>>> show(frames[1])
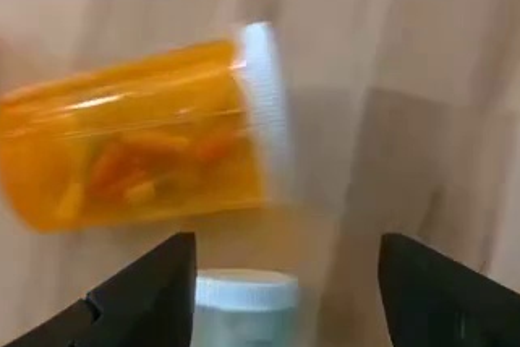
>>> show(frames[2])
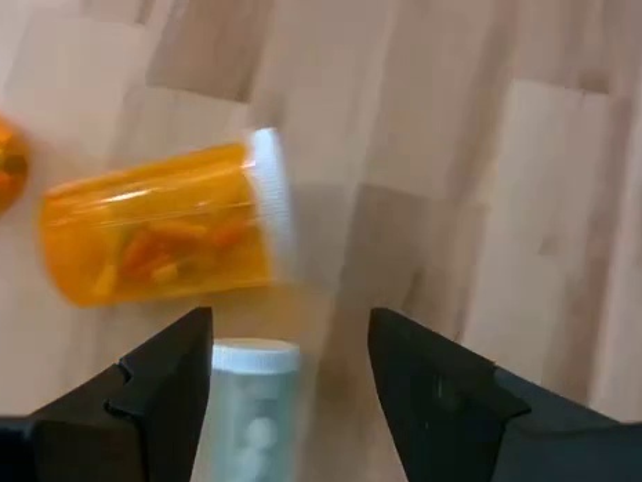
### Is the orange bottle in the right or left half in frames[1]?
Left.

